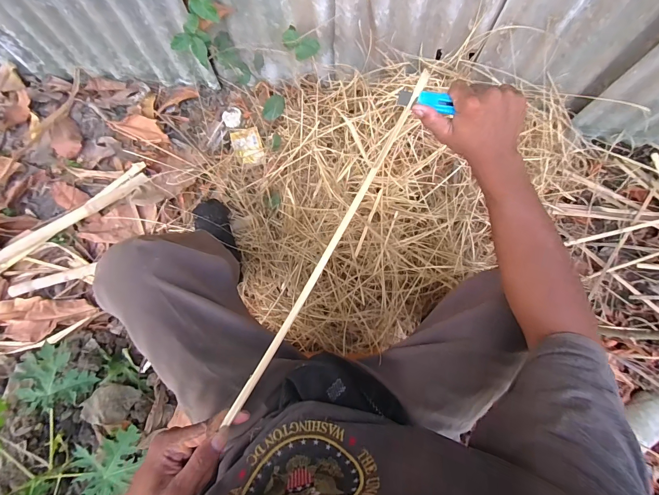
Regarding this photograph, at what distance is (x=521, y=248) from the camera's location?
0.378 metres

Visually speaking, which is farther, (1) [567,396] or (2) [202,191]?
(2) [202,191]

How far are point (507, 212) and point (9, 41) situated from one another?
1372mm

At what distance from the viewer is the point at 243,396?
0.326 meters

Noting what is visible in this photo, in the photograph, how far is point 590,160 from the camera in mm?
872

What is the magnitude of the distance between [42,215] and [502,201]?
3.924 feet

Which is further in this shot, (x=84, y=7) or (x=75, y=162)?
(x=75, y=162)

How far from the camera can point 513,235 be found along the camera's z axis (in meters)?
0.381

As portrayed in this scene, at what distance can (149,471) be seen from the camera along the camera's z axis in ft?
0.969

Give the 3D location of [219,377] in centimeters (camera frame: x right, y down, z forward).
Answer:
(-15.3, 17.9, 44.1)

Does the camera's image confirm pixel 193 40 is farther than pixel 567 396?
Yes

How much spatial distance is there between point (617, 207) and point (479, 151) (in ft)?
2.439

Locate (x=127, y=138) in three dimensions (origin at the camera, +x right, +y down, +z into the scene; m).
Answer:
(-0.598, -0.324, 0.944)

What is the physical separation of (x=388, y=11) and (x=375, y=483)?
87.2 cm

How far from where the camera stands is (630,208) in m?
0.850

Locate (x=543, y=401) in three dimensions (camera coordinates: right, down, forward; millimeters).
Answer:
(191, 137, 284)

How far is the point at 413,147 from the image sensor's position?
2.472ft

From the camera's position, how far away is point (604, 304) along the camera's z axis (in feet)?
2.720

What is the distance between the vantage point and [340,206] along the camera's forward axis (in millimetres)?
784

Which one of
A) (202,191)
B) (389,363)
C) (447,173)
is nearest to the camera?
(389,363)

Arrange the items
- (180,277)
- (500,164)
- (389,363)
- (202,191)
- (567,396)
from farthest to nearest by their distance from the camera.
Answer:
1. (202,191)
2. (389,363)
3. (180,277)
4. (500,164)
5. (567,396)

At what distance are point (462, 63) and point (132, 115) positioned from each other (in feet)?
3.012

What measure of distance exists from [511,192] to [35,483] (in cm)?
96.0
